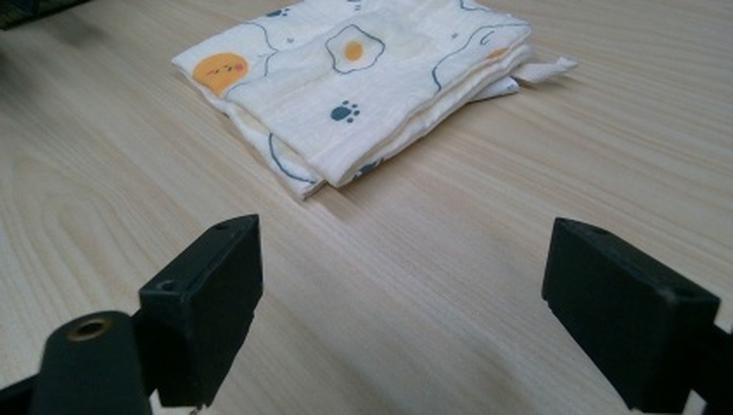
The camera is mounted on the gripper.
Say the depth of the surface at (427, 310). Report lengths in mm.
approx. 131 mm

Depth ordering question: the surface at (526, 237) in front of the surface at (111, 26) relative to the camera?
yes

What's the camera depth reading for the surface at (322, 227) (mm)?
approx. 154 mm

Which has the lower depth value, the surface at (125, 154) or the surface at (643, 300)?
the surface at (643, 300)

